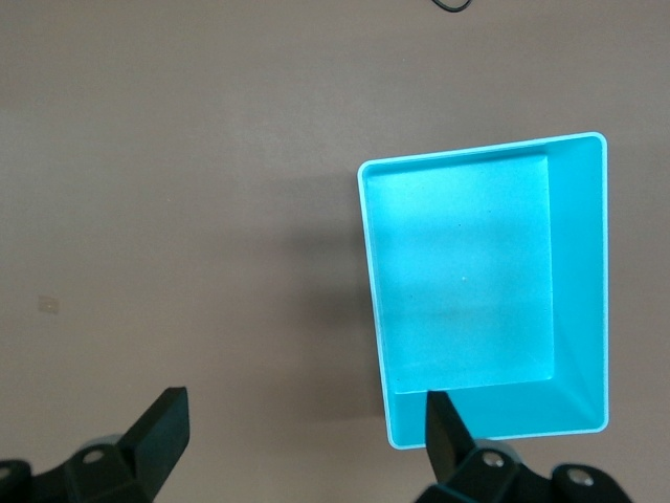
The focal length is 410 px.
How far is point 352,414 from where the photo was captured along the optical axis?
0.553 m

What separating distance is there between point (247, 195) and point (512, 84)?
343mm

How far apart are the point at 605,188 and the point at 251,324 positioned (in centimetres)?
43.2

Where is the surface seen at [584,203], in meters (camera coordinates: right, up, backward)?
(0.260, 0.052, -0.423)

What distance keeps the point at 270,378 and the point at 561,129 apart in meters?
0.483

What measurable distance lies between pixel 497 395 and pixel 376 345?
0.167 meters

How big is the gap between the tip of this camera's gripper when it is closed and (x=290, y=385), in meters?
0.408

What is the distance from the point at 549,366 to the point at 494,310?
10.7cm

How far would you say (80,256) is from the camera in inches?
20.91

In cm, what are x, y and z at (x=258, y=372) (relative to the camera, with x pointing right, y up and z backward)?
(-10.8, -16.2, -54.9)

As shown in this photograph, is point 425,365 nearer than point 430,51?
No

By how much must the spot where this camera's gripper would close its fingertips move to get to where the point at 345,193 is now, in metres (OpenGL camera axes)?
(0.021, 0.134, -0.338)

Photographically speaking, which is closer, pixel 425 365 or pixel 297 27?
pixel 297 27

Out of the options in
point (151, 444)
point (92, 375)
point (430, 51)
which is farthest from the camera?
point (92, 375)

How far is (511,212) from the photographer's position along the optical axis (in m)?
0.495

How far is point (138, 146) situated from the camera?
503 millimetres

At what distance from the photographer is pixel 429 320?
0.524 meters

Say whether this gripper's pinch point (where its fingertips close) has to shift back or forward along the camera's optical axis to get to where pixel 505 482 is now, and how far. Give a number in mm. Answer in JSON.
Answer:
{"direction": "back", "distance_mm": 68}

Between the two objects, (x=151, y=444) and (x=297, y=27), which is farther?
(x=297, y=27)

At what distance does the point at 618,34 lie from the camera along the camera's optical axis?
45.7 centimetres

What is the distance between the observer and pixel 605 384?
0.428 meters

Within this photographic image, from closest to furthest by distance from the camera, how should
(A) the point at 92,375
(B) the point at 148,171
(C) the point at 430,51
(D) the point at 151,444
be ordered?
(D) the point at 151,444
(C) the point at 430,51
(B) the point at 148,171
(A) the point at 92,375

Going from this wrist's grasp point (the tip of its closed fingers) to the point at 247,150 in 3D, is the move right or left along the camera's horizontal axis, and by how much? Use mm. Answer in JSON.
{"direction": "left", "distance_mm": 100}

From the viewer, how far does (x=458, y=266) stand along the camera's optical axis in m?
0.511

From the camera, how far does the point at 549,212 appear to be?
0.492m

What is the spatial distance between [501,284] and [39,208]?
60.5 cm

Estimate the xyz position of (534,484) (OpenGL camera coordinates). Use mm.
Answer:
(50, -59, -102)
